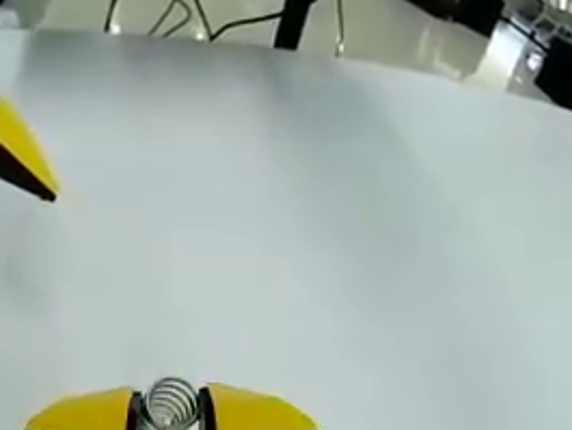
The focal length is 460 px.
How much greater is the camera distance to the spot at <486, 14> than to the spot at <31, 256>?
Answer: 156.6 inches
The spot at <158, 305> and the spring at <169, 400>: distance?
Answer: 4.3 inches
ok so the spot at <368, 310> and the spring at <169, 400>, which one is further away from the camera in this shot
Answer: the spot at <368, 310>
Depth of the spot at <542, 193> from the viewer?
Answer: 18.3 inches
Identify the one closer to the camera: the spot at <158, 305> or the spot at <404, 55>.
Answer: the spot at <158, 305>
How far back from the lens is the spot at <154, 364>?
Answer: 7.8 inches
